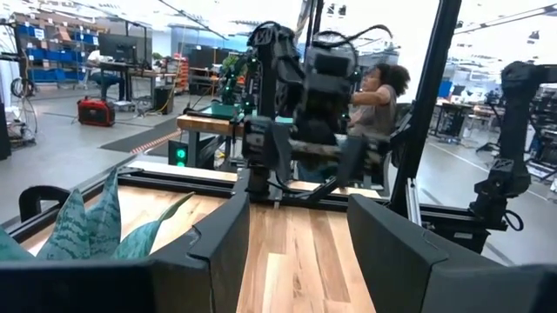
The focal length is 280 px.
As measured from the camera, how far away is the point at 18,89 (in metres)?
3.38

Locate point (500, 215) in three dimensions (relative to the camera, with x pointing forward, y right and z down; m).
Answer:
(0.704, 0.557, 0.143)

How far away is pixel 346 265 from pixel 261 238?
170 mm

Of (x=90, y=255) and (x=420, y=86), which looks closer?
(x=90, y=255)

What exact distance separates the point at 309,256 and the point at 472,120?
19.289 ft

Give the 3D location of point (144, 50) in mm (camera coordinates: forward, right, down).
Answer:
(5036, -2437, -1942)

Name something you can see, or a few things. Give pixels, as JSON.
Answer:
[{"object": "person", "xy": [379, 87]}]

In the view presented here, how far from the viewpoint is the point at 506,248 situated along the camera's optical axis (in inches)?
93.97

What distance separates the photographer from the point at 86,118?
421.3 centimetres

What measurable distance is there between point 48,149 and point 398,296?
158.25 inches

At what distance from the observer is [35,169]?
8.616ft

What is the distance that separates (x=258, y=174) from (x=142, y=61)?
5316mm

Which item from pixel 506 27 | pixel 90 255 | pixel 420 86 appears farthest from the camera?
pixel 506 27

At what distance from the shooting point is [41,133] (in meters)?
3.62

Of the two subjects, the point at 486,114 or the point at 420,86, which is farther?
the point at 486,114

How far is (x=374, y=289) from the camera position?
0.277 feet

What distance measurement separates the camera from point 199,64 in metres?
5.23

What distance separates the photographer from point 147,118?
4977mm
